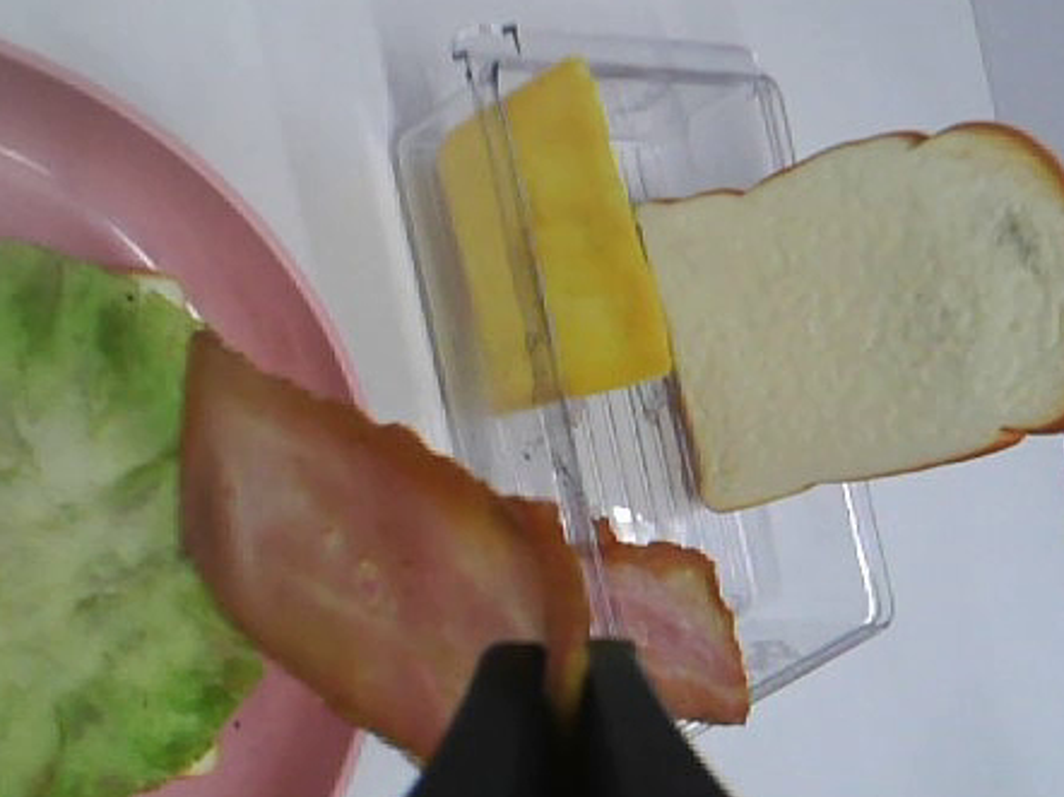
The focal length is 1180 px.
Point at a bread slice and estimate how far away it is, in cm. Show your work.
Position in the image: (891, 309)
Edge pixels: (850, 145), (922, 465)
Apparent size = sqrt((922 - 850)**2 + (465 - 145)**2) = 328 px
Actual size ~ 9.9 cm
Depth = focal length * actual size / apparent size = 1180 * 9.9 / 328 = 35.6 cm
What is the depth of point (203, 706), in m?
0.247
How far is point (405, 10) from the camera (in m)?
0.354
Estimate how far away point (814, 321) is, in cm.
37.1
